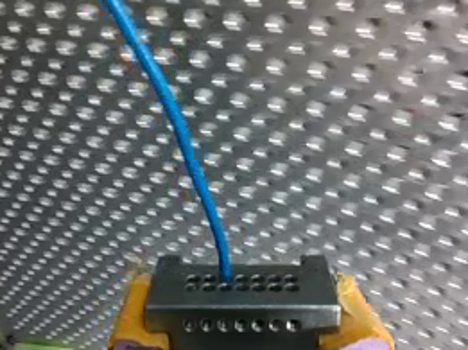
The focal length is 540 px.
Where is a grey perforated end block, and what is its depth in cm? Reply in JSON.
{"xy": [268, 311], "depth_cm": 11.3}
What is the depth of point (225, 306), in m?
0.11
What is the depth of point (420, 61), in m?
0.23
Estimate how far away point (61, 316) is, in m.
0.50
